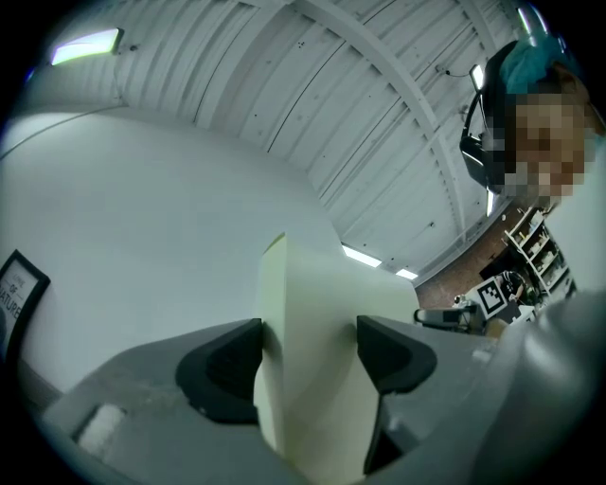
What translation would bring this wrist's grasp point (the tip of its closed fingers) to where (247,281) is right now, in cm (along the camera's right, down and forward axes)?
(-13.8, 2.3, 18.1)

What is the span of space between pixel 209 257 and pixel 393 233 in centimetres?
269.8

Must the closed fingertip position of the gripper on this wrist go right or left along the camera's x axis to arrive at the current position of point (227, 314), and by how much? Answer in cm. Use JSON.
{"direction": "left", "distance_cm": 15.2}

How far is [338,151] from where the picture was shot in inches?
49.08

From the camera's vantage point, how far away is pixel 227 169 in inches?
22.10

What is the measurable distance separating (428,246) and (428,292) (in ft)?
5.920

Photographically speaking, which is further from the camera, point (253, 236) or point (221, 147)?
point (221, 147)

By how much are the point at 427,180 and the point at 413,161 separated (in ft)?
1.599

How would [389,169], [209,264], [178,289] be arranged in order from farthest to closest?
[389,169] → [209,264] → [178,289]

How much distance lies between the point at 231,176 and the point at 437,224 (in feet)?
11.837

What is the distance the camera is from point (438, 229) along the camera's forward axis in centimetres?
254.9

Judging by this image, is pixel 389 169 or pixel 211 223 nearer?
pixel 211 223

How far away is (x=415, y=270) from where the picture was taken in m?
3.835

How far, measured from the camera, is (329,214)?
5.895 ft

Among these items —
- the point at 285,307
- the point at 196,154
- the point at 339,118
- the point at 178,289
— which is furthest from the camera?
the point at 339,118

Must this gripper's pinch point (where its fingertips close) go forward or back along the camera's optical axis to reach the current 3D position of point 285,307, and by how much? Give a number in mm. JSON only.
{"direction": "back", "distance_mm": 36}

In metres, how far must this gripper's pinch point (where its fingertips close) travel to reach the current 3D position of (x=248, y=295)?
0.212

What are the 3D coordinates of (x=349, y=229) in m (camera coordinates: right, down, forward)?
(0.629, -0.254, 2.068)

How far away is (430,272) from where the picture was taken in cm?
375.9

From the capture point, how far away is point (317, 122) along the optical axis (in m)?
1.031

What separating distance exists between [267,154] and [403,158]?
1549 millimetres

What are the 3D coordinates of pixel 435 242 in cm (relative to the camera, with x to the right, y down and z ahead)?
(324.3, -9.8, 292.9)

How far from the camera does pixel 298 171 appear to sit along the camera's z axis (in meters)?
1.213

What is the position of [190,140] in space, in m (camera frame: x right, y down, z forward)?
(-0.643, -0.586, 0.546)

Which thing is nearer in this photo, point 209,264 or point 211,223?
point 209,264

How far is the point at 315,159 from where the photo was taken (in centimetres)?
127.8

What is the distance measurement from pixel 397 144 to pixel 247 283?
191.1 centimetres
